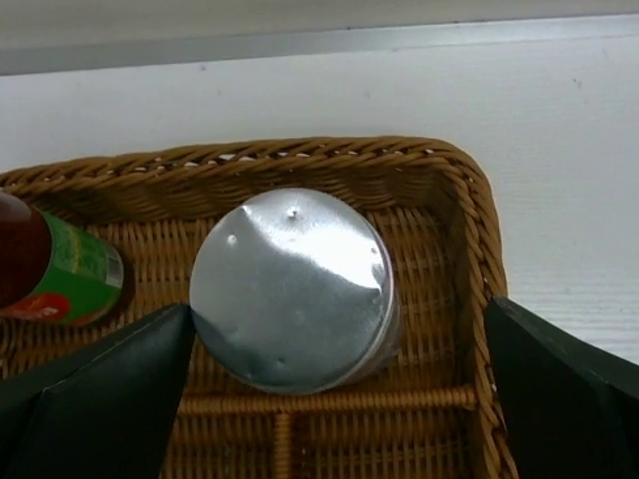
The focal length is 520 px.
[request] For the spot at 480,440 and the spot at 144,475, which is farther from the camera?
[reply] the spot at 480,440
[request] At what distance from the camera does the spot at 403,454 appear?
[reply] approximately 10 inches
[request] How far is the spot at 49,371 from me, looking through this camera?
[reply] approximately 4 inches
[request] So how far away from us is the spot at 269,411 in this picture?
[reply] approximately 9 inches
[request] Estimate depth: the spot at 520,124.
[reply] approximately 12 inches
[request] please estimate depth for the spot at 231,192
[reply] approximately 11 inches
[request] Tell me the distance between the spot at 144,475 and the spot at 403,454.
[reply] approximately 7 inches
